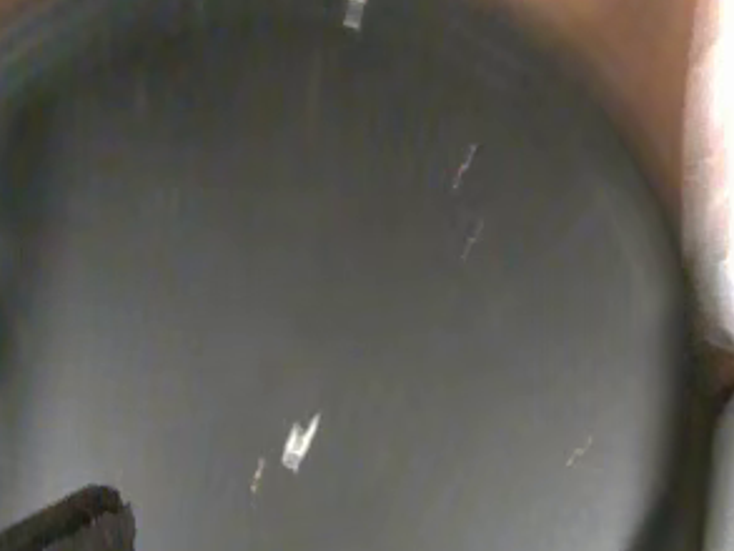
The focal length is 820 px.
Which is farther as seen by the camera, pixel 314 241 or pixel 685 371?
pixel 314 241

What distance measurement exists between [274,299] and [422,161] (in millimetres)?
81

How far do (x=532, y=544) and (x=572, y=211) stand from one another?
0.133 meters

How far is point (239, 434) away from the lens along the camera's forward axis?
344mm

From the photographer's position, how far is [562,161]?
310 millimetres

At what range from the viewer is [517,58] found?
0.311 meters

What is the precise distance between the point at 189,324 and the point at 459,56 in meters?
0.152

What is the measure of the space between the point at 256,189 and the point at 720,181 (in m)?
0.183

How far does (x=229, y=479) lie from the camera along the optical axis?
346 mm

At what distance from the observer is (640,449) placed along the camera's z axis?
1.014 feet

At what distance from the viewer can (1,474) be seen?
1.199 ft

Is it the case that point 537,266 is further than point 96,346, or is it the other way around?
point 96,346

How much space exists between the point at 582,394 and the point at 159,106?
0.205 m

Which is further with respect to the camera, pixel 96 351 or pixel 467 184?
pixel 96 351

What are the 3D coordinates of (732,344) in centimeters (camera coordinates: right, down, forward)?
(14.3, 2.7, 29.9)

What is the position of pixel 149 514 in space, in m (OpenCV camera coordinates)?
(-0.085, 0.096, 0.353)

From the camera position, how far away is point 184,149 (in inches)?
13.49

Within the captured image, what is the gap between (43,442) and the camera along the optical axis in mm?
361

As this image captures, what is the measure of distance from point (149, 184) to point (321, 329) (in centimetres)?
9.1

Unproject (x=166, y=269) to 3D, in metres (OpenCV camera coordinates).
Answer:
(-0.078, -0.003, 0.347)

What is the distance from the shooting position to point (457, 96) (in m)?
0.318
